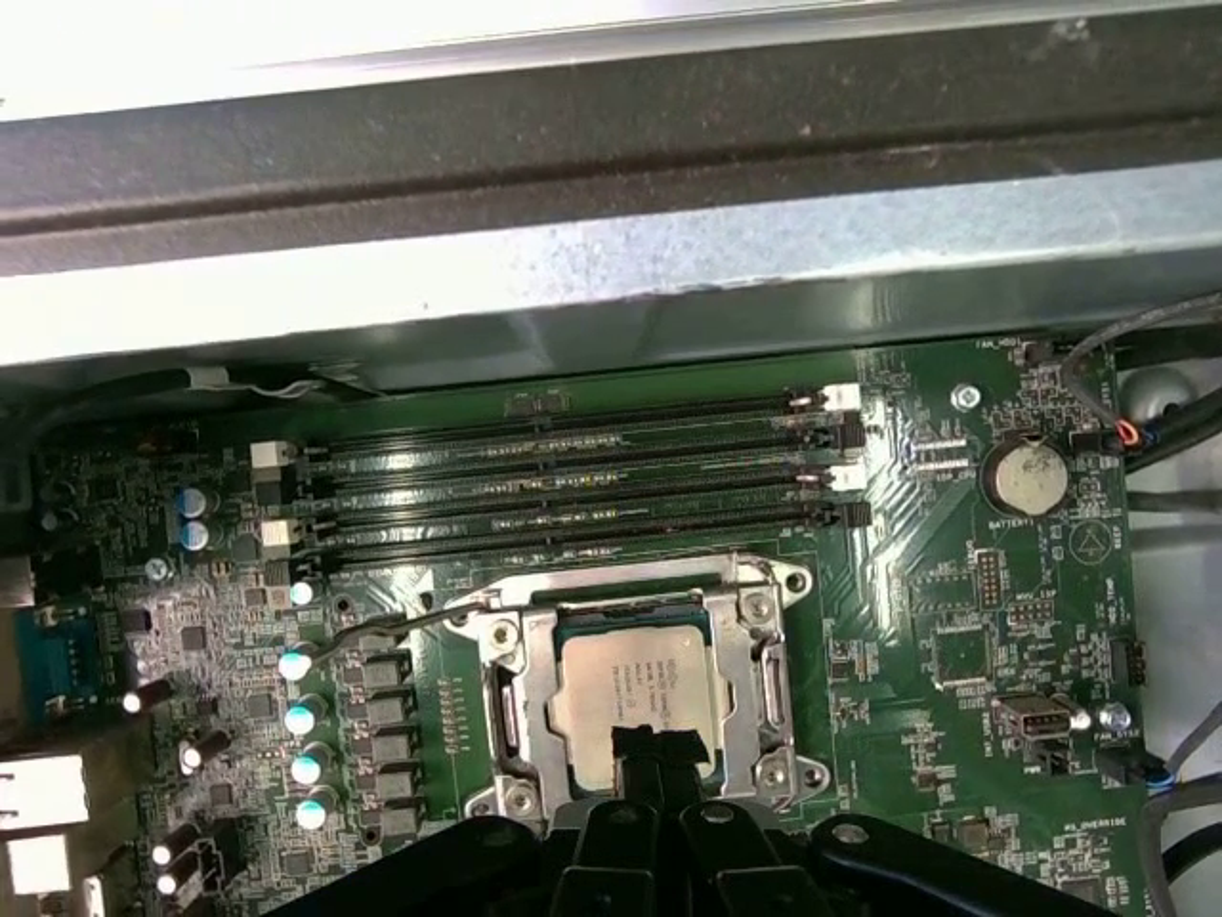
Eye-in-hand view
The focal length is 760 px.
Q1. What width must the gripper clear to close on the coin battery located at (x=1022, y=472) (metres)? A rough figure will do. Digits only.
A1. 0.02

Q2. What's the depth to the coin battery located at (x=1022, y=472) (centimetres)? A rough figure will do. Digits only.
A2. 20

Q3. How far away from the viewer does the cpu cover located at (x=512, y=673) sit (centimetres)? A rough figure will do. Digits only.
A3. 21

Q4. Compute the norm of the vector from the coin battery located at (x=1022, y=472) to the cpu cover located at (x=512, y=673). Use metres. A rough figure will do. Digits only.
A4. 0.15

